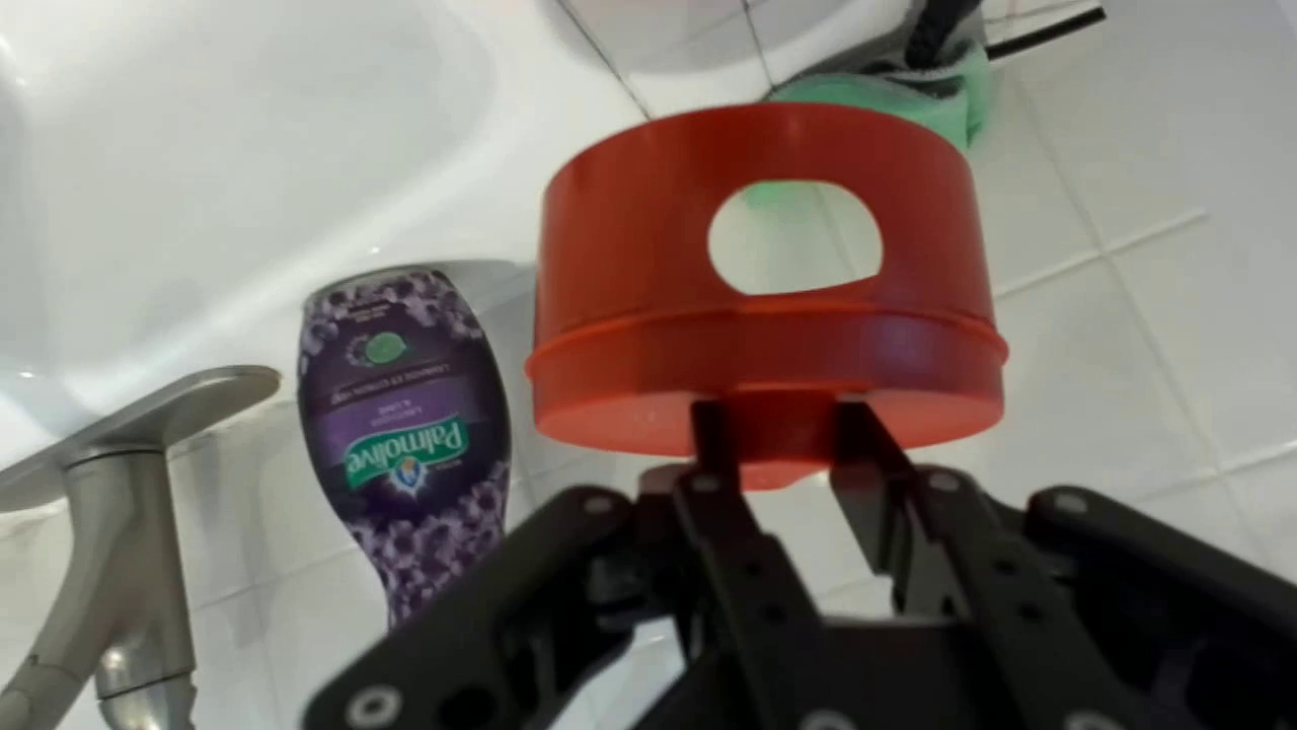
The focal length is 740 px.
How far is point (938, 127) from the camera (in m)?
0.332
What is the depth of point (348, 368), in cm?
37.1
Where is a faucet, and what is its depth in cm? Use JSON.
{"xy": [115, 637], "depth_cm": 44.0}
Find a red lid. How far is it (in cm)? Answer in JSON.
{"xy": [655, 341], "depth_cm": 14.0}
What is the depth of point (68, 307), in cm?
35.0
